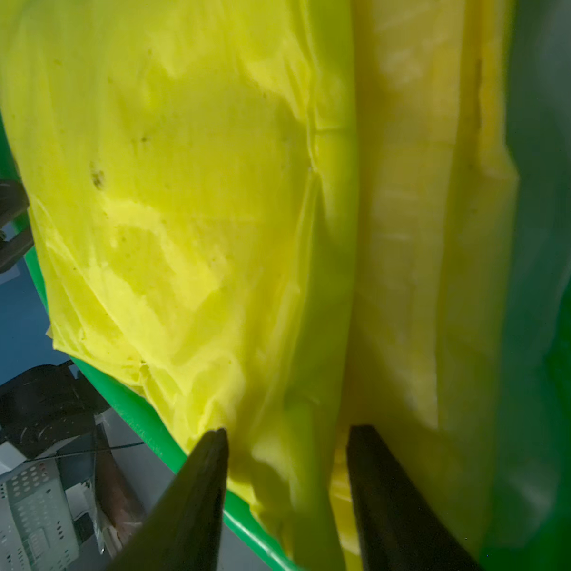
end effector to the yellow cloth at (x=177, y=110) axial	3.5 cm
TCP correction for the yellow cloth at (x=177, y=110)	left 2.9 cm; up 8.7 cm
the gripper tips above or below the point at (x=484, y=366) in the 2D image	below
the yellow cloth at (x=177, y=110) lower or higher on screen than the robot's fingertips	higher
